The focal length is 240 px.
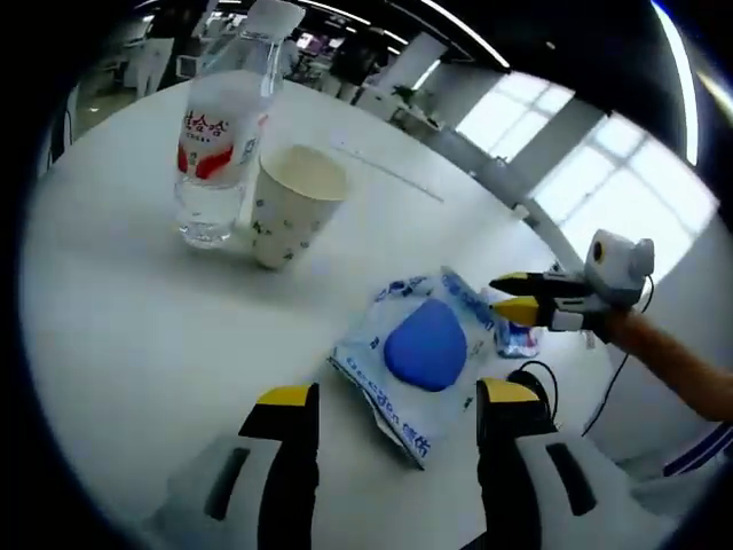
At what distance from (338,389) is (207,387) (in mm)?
86

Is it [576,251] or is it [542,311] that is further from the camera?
[576,251]

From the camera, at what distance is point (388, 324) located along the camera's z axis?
8.07 inches

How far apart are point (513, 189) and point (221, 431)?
8.513 ft

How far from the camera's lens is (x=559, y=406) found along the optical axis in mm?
306

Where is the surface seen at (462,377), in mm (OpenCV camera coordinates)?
(70, 94, 218)

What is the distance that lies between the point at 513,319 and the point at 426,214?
265 mm

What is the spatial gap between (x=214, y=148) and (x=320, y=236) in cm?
14.5

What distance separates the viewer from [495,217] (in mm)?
823

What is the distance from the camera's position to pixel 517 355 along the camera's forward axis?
0.306m

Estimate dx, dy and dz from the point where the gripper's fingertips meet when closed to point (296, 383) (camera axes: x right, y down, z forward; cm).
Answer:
(-5.7, 1.4, 1.1)

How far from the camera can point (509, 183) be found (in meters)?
2.072

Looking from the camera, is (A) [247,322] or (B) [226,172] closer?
(B) [226,172]

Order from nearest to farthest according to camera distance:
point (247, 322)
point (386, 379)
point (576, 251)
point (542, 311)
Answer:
point (247, 322)
point (386, 379)
point (542, 311)
point (576, 251)

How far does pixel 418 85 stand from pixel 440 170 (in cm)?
536.0

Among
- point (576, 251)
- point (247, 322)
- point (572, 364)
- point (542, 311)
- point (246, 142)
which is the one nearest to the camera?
point (246, 142)

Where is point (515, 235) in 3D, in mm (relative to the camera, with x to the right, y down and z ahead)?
(504, -183, 872)

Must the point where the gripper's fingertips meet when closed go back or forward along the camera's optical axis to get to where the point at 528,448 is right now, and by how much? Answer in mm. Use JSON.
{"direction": "back", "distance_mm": 70}

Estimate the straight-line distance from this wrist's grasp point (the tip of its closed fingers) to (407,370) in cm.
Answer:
6.0

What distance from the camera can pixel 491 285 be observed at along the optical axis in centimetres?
28.3

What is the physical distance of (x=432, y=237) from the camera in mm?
374

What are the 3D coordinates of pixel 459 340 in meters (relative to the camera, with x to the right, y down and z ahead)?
(0.071, 0.061, 0.237)

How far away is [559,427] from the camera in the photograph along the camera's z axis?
0.268 m

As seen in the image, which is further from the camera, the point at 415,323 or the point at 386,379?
the point at 415,323

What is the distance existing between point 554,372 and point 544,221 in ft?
7.894

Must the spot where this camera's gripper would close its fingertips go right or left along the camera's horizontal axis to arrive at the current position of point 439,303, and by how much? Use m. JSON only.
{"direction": "right", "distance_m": 0.055}

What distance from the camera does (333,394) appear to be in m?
0.145
